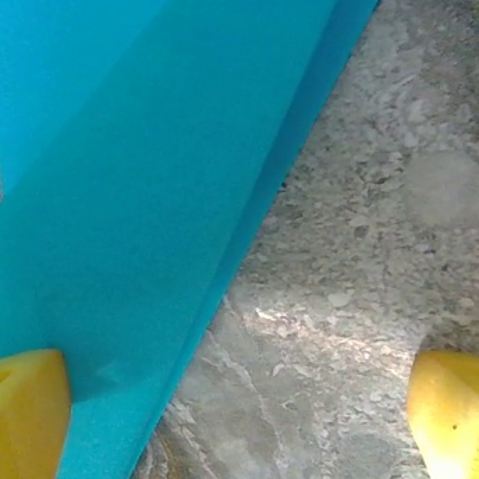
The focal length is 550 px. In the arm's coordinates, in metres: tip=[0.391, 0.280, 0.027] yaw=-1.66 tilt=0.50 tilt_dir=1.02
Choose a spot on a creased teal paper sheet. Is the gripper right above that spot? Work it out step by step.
Creased teal paper sheet: pixel (176, 17)
Where the gripper would land: (272, 342)
Gap right in the image ≈ -0.009 m
Gap up in the image ≈ 0.059 m
Image right, in the arm's axes = (cos(yaw), sin(yaw)) = (cos(-1.66), sin(-1.66)) = (-0.089, -0.996)
Image up, in the arm's axes = (-sin(yaw), cos(yaw)) = (0.996, -0.089)
Move = gap right * image right + gap up * image up = -0.009 * (-0.089, -0.996) + 0.059 * (0.996, -0.089) = (0.060, 0.004) m
Goal = tip + move = (0.391, 0.280) + (0.060, 0.004) = (0.451, 0.284) m
Distance to move = sqrt(0.060^2 + 0.004^2) = 0.060 m
Lined up (within 0.02 m)? 0.060 >= 0.02, so no
